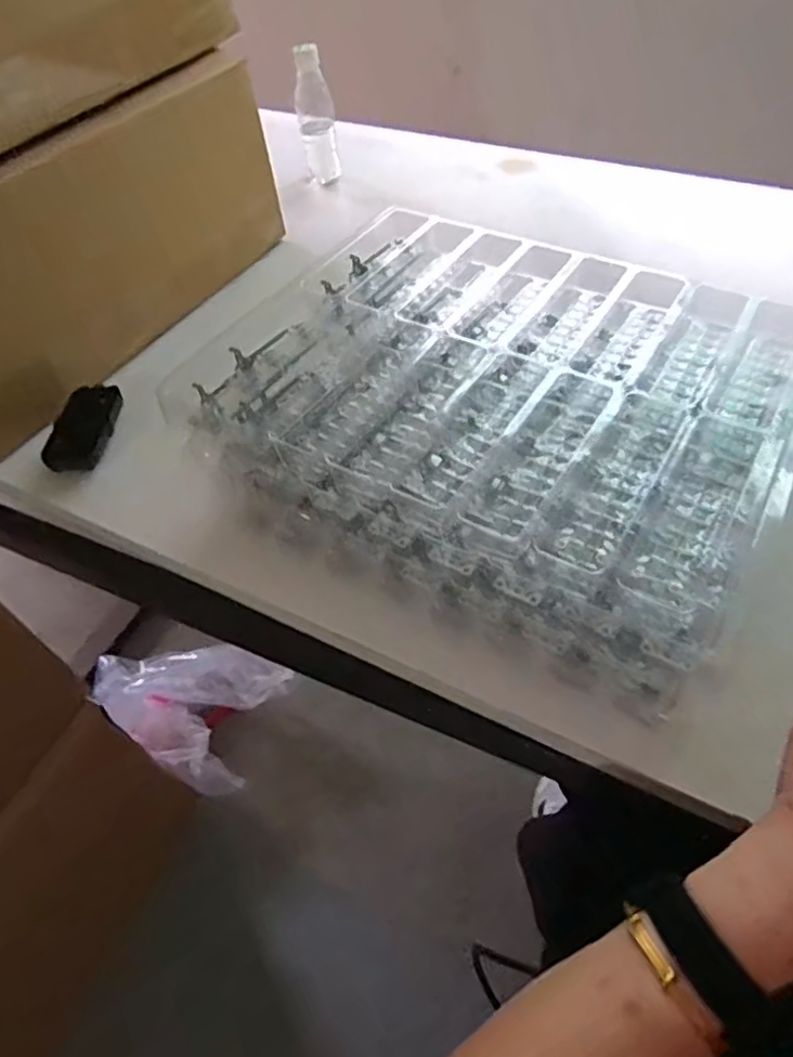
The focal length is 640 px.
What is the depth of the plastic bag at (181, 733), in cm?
117.0
